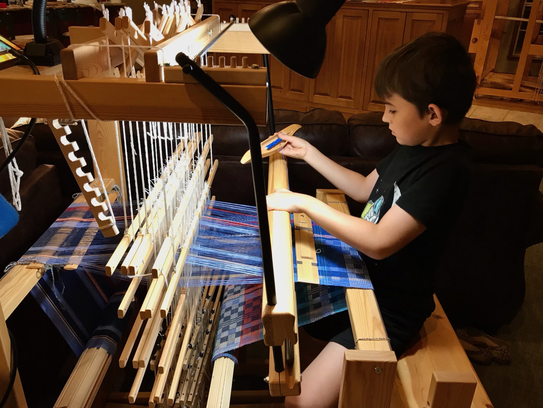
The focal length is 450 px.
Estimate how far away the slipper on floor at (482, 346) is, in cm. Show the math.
Endpoints: (455, 331), (510, 357)
Real size ≈ 26.9 cm
Size in the image = √((510 − 455)² + (357 − 331)²) = 61 px
Depth = focal length × real size ÷ size in the image = 450 × 26.9 ÷ 61 = 198.4 cm
